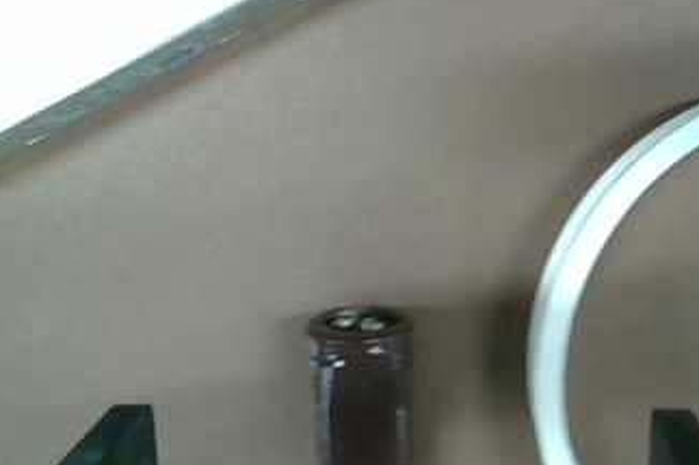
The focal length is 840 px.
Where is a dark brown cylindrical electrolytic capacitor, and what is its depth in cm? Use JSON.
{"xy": [358, 344], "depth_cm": 22.2}
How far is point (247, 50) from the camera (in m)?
0.24
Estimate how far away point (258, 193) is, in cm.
24.4
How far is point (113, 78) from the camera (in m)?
0.21
